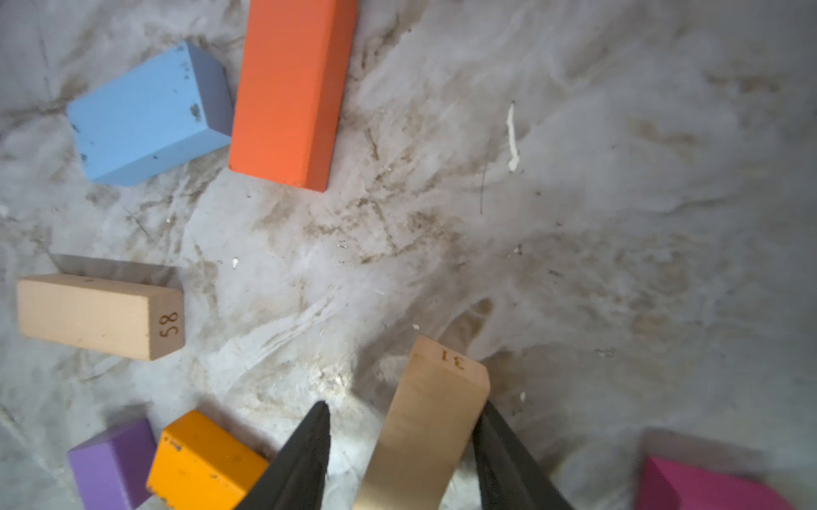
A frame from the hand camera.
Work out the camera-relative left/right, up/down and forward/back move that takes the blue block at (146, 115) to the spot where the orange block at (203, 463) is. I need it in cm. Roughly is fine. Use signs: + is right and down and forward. [2, 12, 1]
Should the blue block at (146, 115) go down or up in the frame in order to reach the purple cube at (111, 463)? down
